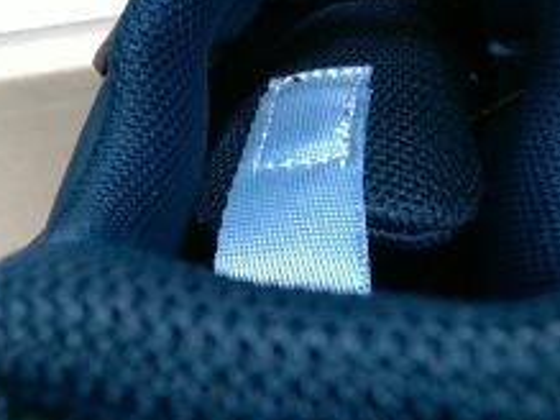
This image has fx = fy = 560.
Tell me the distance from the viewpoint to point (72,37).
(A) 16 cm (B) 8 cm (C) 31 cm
C
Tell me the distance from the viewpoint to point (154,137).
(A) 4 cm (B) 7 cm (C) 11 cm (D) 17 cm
B
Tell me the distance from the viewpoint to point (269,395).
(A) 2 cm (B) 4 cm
B
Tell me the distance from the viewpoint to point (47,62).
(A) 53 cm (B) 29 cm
B
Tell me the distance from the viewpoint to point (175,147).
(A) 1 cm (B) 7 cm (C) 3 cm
B
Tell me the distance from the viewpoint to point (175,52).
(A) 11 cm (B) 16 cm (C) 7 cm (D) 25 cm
C
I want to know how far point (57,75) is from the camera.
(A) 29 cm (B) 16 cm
A
